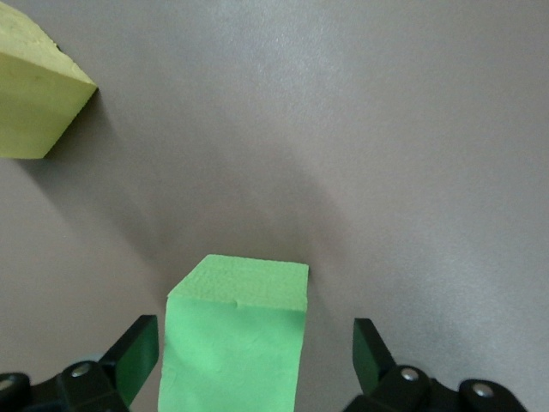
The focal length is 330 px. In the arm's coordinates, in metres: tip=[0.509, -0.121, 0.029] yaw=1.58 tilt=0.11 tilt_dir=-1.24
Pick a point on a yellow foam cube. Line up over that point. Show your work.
Yellow foam cube: pixel (33, 103)
Spot straight below the gripper: (256, 335)
Offset right in the picture ≈ -0.110 m
Offset up in the picture ≈ 0.117 m
Picture right, in the arm's axes = (cos(yaw), sin(yaw)) = (cos(1.58), sin(1.58)) = (-0.009, 1.000)
Picture up, in the arm's axes = (-sin(yaw), cos(yaw)) = (-1.000, -0.009)
Move = offset right × picture right + offset up × picture up = -0.110 × (-0.009, 1.000) + 0.117 × (-1.000, -0.009) = (-0.116, -0.111) m
New position = tip + move = (0.509, -0.121) + (-0.116, -0.111) = (0.393, -0.232) m
Length of the move = √((-0.116)² + (-0.111)²) = 0.161 m
Lined up before the move (within 0.02 m)? 0.161 ≥ 0.02, so no
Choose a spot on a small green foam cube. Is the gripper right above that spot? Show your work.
Small green foam cube: pixel (237, 339)
Spot straight below the gripper: (256, 335)
Offset right in the picture ≈ -0.004 m
Offset up in the picture ≈ 0.012 m
Picture right, in the arm's axes = (cos(yaw), sin(yaw)) = (cos(1.58), sin(1.58)) = (-0.009, 1.000)
Picture up, in the arm's axes = (-sin(yaw), cos(yaw)) = (-1.000, -0.009)
Move = offset right × picture right + offset up × picture up = -0.004 × (-0.009, 1.000) + 0.012 × (-1.000, -0.009) = (-0.012, -0.004) m
New position = tip + move = (0.509, -0.121) + (-0.012, -0.004) = (0.497, -0.125) m
Length of the move = √((-0.012)² + (-0.004)²) = 0.013 m
Lined up (within 0.02 m)? 0.013 < 0.02, so yes
